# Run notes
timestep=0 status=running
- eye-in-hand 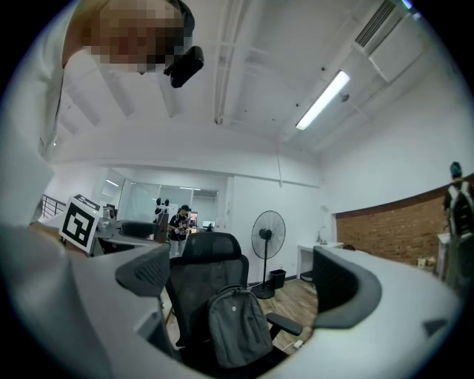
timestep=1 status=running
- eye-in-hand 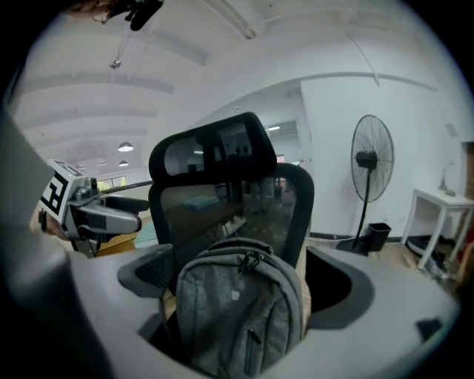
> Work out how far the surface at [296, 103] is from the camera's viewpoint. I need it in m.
2.4 m.
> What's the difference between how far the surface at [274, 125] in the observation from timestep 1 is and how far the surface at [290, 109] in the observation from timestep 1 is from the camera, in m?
0.5 m.
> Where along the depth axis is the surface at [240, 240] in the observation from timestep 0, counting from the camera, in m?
1.9 m.
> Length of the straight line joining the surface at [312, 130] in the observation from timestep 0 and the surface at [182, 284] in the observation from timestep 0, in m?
3.2 m.
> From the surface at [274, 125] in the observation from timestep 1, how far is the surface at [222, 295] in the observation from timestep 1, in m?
3.8 m.
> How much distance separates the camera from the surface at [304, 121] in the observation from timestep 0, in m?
1.6 m.
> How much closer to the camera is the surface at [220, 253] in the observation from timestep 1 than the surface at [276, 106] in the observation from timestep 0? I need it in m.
1.6 m.
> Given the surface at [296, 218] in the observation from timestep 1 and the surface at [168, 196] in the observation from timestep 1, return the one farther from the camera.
The surface at [168, 196] in the observation from timestep 1.
